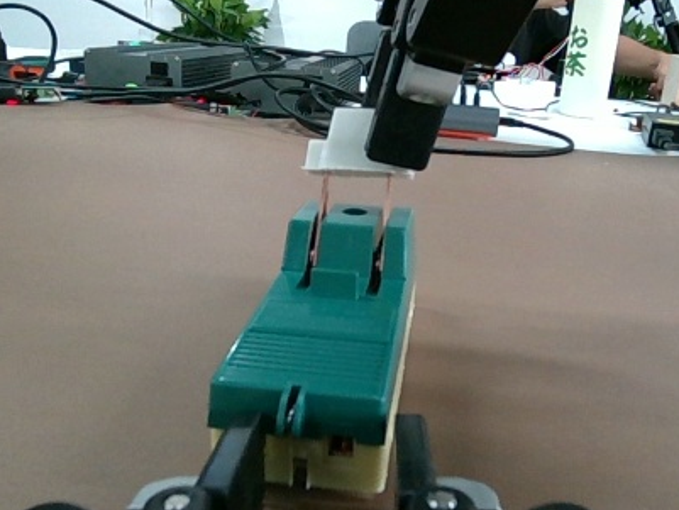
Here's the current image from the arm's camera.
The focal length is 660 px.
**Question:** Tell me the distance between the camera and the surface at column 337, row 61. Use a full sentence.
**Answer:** From where the picture was taken, the surface at column 337, row 61 is about 869 mm away.

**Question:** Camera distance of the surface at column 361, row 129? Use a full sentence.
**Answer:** In camera coordinates, the surface at column 361, row 129 has a depth of 230 mm.

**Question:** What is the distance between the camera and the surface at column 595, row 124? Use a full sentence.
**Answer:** From where the picture was taken, the surface at column 595, row 124 is about 894 mm away.

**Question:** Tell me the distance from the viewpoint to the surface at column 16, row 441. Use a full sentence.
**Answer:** Along the camera's viewing axis, the surface at column 16, row 441 is 184 mm out.

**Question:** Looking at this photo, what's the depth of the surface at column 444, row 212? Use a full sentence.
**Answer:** The camera sees the surface at column 444, row 212 at a depth of 414 mm.

